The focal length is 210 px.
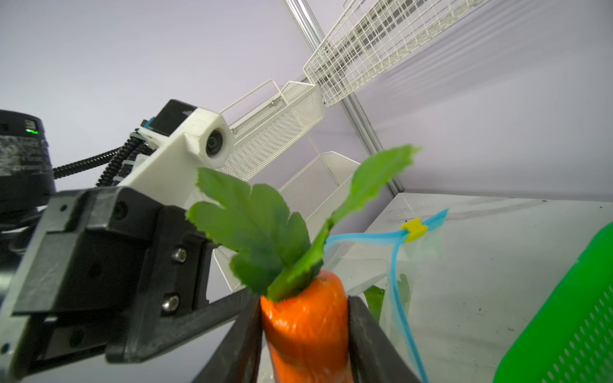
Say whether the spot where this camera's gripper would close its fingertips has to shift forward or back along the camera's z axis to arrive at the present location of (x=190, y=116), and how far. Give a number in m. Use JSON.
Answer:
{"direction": "forward", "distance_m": 0.054}

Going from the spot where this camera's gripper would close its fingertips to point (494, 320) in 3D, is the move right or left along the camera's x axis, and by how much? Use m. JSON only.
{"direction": "right", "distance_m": 0.244}

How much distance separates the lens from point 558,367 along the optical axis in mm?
161

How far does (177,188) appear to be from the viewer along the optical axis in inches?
5.77

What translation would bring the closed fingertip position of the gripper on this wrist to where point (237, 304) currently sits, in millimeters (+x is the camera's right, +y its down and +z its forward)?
(-31, 5, 12)

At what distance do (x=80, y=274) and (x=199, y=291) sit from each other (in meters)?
0.053

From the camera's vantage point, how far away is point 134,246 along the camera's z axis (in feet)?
0.346

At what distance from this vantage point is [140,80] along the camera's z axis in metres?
0.424

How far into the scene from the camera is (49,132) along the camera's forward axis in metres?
0.372

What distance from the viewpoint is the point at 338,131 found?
60.2cm

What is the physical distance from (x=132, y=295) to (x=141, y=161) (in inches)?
3.41

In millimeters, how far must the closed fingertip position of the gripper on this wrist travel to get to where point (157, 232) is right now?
81

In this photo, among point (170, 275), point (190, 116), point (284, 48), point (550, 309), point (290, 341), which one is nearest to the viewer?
point (290, 341)

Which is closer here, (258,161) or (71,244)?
(71,244)

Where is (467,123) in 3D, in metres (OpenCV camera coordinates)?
(0.314, -0.111, 0.410)

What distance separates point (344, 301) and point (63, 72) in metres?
0.578

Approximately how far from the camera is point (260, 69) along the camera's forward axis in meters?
0.512

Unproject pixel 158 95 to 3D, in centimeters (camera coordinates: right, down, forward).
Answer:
(-29.2, -17.0, 43.5)

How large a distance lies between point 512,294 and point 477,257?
0.223 ft

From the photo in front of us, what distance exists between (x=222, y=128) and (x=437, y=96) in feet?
1.440

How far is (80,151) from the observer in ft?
1.273

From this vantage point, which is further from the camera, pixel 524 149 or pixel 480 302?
pixel 524 149

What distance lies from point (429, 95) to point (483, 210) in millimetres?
233

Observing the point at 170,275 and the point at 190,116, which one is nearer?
the point at 170,275

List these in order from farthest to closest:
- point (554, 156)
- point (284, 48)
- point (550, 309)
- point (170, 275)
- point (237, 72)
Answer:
point (284, 48)
point (237, 72)
point (554, 156)
point (550, 309)
point (170, 275)

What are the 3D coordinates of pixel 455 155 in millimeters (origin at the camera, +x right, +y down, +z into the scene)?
(332, -60, 468)

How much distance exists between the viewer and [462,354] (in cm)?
26.5
